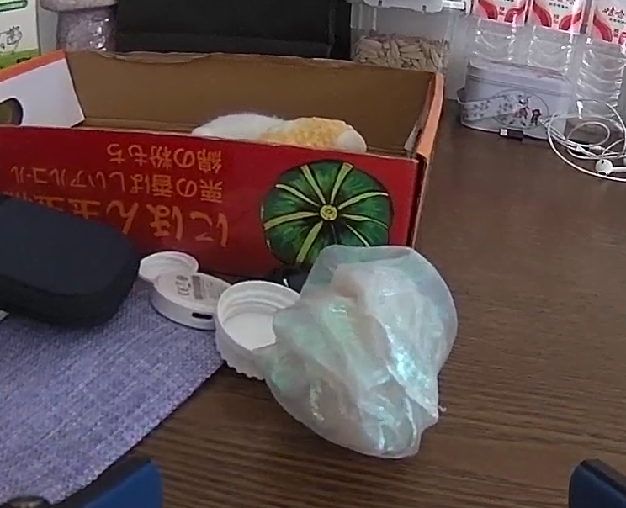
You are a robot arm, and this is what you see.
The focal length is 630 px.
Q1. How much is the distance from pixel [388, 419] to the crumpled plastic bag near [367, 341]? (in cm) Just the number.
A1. 2.4

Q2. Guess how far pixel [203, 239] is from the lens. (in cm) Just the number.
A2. 29.6

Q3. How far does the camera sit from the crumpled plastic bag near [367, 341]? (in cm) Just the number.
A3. 17.6

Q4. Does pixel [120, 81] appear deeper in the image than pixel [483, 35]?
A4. no

